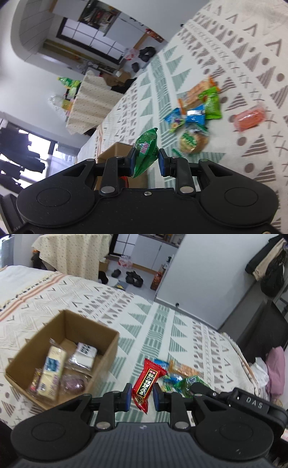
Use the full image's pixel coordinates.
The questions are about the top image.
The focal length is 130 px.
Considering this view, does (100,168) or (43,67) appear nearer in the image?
(100,168)

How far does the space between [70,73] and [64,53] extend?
1.662 meters

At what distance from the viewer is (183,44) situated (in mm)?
397

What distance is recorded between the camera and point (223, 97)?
230 mm

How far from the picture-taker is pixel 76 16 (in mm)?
1757

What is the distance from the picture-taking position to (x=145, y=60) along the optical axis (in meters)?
1.777

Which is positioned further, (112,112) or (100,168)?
(112,112)

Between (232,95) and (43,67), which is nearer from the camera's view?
(232,95)

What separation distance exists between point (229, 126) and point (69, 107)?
1.068 meters

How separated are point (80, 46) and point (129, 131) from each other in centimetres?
320.8

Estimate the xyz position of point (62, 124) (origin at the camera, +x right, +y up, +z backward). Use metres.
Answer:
(-1.227, -0.090, -1.647)

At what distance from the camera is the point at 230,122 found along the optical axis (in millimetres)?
200

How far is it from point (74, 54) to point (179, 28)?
8.758ft

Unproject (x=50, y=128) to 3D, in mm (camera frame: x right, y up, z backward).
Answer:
(-1344, -134, -1493)

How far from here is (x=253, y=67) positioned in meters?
0.177

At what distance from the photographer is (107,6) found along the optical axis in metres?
1.996

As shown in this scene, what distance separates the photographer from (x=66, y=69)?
5.299 ft

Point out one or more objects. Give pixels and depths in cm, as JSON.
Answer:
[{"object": "green snack packet", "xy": [146, 153], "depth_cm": 12.7}]
